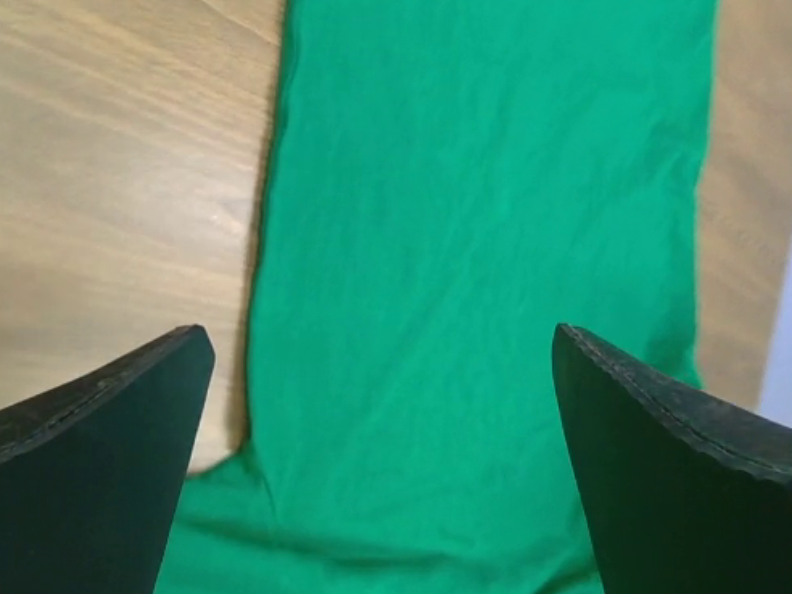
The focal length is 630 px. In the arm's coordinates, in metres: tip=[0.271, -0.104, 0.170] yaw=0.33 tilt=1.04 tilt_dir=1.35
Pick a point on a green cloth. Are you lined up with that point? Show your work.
Green cloth: pixel (491, 119)
Where the gripper would land if it went straight down: (146, 292)
Offset right in the image ≈ 0.210 m
Offset up in the image ≈ 0.093 m
Image right, in the arm's axes = (cos(yaw), sin(yaw)) = (cos(0.33), sin(0.33)) = (0.946, 0.324)
Image up, in the arm's axes = (-sin(yaw), cos(yaw)) = (-0.324, 0.946)
Move = offset right · image right + offset up · image up = 0.210 · (0.946, 0.324) + 0.093 · (-0.324, 0.946) = (0.169, 0.156) m
Goal = tip + move = (0.271, -0.104) + (0.169, 0.156) = (0.440, 0.052) m
Length of the move = √(0.169² + 0.156²) = 0.230 m
Lined up (within 0.02 m)? 0.230 ≥ 0.02, so no
